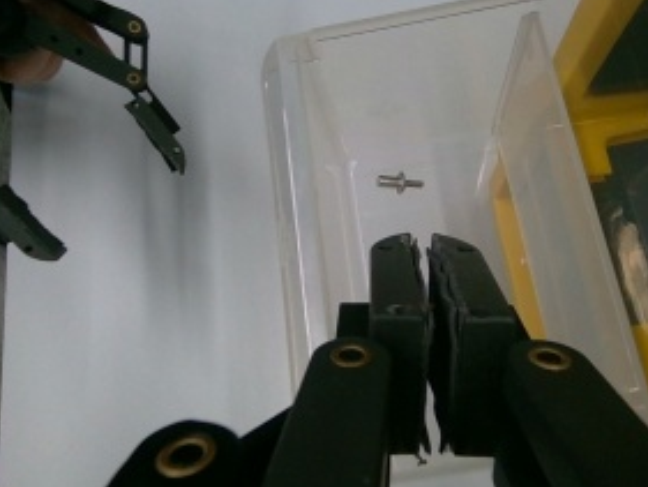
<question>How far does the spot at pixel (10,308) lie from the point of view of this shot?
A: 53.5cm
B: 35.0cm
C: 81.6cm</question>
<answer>B</answer>
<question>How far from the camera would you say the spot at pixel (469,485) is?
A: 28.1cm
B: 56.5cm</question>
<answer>A</answer>
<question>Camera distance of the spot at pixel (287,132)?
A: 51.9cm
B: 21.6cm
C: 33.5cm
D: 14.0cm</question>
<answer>D</answer>
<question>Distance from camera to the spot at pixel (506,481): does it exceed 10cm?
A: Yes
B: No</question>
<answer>B</answer>
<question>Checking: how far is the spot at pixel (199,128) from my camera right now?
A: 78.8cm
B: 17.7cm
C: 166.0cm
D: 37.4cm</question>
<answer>D</answer>
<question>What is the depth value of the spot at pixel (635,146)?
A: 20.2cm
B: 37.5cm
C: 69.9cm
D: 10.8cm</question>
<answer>A</answer>
